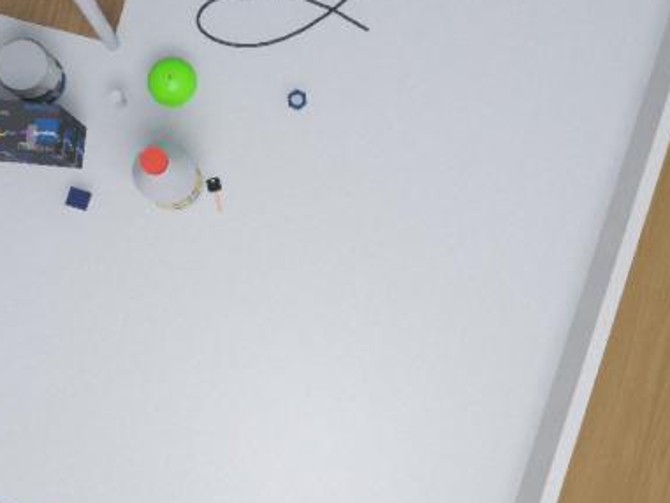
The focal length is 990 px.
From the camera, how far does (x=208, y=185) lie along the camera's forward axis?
1380mm

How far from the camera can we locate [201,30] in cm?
138.2

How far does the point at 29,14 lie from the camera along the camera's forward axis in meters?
1.362

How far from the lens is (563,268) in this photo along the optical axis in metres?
1.418

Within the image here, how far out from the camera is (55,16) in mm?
1365

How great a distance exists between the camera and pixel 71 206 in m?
1.355

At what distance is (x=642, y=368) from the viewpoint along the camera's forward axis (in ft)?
7.611
